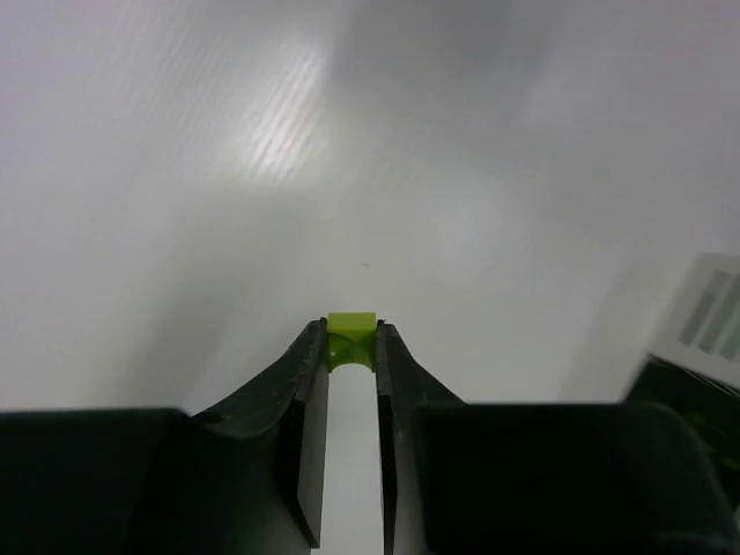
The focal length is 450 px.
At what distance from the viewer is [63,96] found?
191 millimetres

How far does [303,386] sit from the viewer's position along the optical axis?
0.301 ft

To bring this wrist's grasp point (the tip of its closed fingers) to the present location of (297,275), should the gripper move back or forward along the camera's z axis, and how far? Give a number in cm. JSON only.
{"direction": "forward", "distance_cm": 7.9}

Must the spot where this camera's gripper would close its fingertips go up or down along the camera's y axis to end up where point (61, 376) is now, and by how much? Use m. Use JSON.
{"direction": "down", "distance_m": 0.028}

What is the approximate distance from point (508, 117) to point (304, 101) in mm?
107

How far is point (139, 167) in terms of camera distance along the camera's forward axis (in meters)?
0.203

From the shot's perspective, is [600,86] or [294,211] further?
[600,86]

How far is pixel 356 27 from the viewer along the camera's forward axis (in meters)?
0.214

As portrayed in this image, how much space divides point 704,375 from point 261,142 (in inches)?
10.65

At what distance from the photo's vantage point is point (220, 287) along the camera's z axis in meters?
0.220

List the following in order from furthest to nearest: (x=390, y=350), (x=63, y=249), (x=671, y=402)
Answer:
(x=671, y=402), (x=63, y=249), (x=390, y=350)

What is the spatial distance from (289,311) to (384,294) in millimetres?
50

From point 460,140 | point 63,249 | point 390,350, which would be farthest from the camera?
point 460,140

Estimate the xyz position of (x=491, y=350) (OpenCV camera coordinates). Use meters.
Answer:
(0.068, 0.042, 0.262)

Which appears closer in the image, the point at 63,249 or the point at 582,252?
the point at 63,249

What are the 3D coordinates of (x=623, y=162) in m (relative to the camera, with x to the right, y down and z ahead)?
(0.145, -0.067, 0.262)

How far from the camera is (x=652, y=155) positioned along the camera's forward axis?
266 millimetres

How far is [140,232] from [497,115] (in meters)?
0.187

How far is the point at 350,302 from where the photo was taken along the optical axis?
0.778 feet

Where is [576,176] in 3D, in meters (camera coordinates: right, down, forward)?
(0.115, -0.058, 0.256)

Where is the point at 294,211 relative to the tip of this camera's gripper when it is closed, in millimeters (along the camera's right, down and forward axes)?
(-32, -51, 73)

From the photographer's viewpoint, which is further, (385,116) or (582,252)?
(582,252)

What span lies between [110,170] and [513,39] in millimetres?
207

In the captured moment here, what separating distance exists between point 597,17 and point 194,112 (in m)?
0.216

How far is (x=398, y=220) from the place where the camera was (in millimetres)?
235

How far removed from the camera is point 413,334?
249 mm

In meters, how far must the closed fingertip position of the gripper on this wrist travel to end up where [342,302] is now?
0.088
